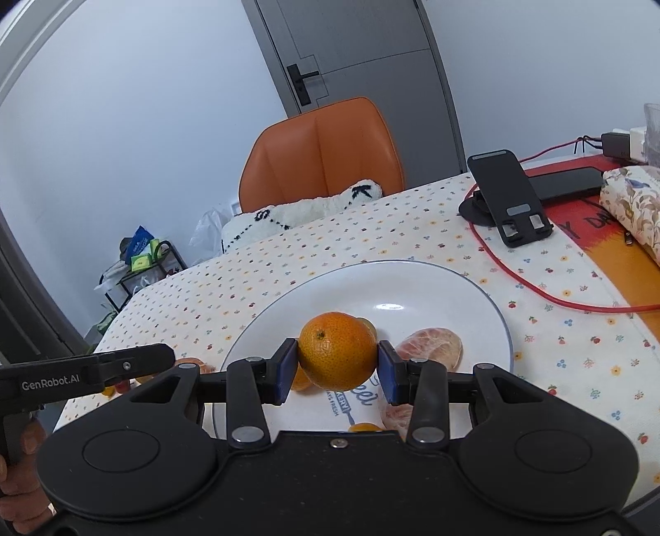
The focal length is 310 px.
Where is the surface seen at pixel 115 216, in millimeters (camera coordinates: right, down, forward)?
(-1507, -377, 1649)

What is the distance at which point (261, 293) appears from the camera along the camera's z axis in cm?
37.0

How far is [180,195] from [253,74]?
0.828m

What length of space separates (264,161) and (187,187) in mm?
1087

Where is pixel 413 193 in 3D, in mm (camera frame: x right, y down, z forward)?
(116, -123, 460)

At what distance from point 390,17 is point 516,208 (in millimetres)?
1547

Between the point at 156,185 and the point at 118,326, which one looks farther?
the point at 156,185

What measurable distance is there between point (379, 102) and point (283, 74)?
529mm

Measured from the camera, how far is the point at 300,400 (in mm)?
217

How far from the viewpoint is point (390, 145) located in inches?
24.17

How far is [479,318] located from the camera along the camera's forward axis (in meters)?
0.190

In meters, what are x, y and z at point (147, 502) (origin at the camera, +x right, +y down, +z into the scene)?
(-0.031, 0.037, 0.031)

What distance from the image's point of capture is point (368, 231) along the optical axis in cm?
40.8

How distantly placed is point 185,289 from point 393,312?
0.370 meters

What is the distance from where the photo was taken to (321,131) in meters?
0.743

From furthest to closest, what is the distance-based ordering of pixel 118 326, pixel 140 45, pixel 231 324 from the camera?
pixel 140 45
pixel 118 326
pixel 231 324

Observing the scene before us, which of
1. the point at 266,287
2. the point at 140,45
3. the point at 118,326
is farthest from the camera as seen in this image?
the point at 140,45

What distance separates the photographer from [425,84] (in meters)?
1.396

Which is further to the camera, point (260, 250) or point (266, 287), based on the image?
point (260, 250)

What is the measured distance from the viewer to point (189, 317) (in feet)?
1.261

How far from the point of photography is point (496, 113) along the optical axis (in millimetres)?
1062

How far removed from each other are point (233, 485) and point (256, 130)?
5.627 feet

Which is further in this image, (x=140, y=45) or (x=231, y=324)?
(x=140, y=45)
